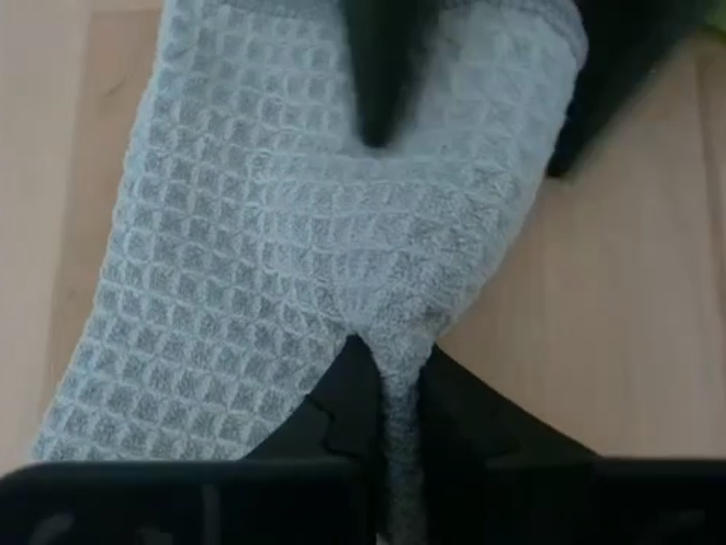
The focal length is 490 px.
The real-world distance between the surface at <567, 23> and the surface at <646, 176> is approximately 2.0 inches.
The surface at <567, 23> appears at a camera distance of 4.5 inches.
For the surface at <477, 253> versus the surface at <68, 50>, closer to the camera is the surface at <477, 253>.
